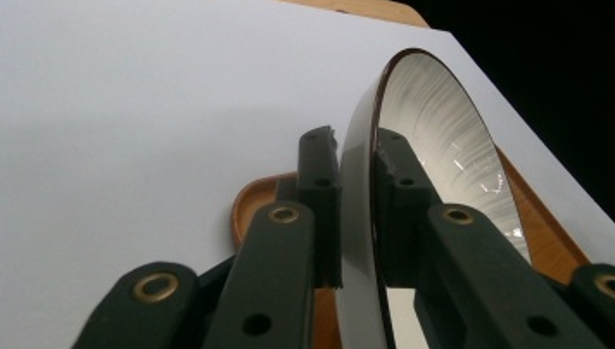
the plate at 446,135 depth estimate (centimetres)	20.0
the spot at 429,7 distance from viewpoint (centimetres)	126.9
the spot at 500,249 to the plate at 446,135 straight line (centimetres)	14.6
